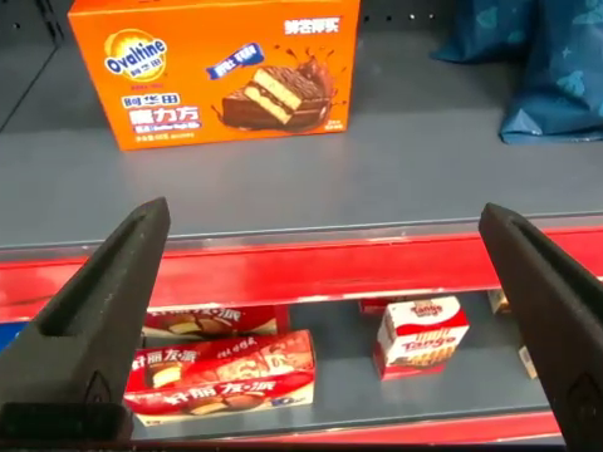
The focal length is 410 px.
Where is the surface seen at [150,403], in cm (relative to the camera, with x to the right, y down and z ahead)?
(-19.2, 22.5, 51.6)

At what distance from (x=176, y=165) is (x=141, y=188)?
3.2 cm

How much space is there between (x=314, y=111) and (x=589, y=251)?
0.213 metres

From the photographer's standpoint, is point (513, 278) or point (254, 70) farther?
point (254, 70)

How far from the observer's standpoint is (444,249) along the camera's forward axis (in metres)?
0.263

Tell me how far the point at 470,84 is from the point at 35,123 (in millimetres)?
389

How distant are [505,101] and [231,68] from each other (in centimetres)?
25.1

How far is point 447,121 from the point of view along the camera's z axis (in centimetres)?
34.6

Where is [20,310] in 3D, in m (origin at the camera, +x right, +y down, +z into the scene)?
(-0.177, 0.054, 0.256)

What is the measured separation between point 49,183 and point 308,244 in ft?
0.620

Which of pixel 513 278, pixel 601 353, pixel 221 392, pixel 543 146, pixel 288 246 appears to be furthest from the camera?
pixel 221 392

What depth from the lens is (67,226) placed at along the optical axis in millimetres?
259

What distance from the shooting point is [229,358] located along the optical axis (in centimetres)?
51.6

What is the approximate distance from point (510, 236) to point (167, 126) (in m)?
0.259

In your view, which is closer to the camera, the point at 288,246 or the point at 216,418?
the point at 288,246

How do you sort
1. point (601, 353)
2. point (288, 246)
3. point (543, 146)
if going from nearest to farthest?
point (601, 353), point (288, 246), point (543, 146)

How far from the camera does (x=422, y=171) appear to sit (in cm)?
30.0

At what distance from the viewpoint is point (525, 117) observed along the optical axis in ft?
1.080

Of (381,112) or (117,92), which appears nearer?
(117,92)

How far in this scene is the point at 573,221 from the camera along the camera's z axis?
26.7cm

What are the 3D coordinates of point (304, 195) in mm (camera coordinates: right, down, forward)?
(2, -21, 279)

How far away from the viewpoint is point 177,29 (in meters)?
0.251

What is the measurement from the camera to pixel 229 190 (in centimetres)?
28.2
